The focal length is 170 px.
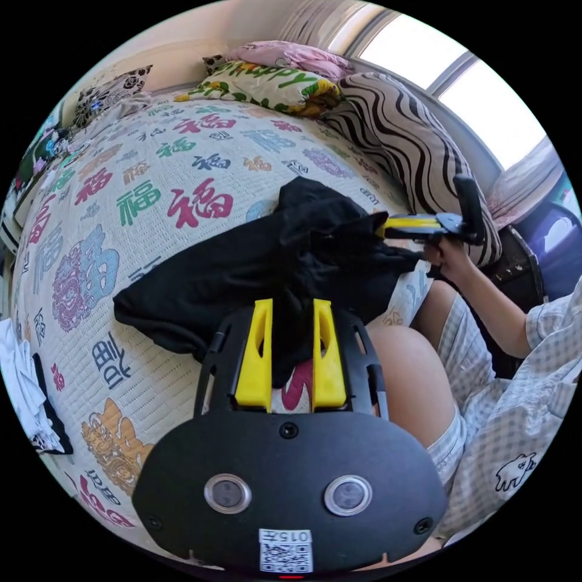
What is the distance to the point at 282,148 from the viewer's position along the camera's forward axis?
350mm

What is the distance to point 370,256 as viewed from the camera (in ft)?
0.909

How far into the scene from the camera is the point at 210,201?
0.759ft

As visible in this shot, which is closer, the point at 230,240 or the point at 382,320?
the point at 230,240

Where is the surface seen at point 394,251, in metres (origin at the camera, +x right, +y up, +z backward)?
(0.209, 0.093, -0.310)

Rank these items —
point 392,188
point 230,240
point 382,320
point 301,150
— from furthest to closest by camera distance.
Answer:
point 392,188 > point 301,150 > point 382,320 > point 230,240

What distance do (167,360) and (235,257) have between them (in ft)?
0.491

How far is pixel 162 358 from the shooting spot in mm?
158

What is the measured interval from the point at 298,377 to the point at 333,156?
633 mm

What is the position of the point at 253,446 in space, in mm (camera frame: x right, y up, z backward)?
(-12, -47, -40)

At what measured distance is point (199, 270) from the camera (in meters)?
0.182

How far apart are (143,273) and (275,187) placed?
0.876ft

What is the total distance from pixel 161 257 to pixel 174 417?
203 mm

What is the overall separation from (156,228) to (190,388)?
22.5 centimetres

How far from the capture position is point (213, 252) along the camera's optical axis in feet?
0.633

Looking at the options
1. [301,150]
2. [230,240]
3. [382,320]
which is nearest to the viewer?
[230,240]

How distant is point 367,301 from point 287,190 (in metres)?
0.230

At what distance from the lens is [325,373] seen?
71 millimetres

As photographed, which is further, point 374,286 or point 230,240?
point 374,286

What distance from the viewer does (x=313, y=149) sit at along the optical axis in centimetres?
41.0

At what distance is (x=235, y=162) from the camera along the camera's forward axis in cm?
27.6

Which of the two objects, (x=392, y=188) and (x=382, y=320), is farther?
(x=392, y=188)

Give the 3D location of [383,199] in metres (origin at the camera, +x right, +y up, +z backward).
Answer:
(0.285, 0.305, -0.445)
